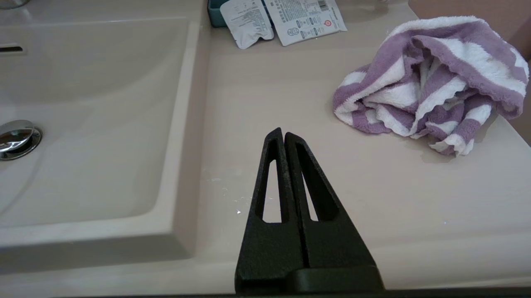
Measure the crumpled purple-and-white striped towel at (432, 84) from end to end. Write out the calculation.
Actual size ≈ 13.3 cm
Edges: (418, 138), (451, 16)
Size in the image = sqrt((451 - 418)^2 + (138 - 16)^2) = 126 px
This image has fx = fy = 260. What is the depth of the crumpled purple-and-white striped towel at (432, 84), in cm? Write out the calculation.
Distance = focal length * actual size / size in the image = 260 * 13.3 / 126 = 27.4 cm
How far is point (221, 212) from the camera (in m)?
0.26
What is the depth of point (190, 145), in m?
0.26
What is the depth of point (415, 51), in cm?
28.7
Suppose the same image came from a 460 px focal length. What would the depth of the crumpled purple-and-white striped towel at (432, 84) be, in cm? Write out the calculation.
Distance = focal length * actual size / size in the image = 460 * 13.3 / 126 = 48.6 cm
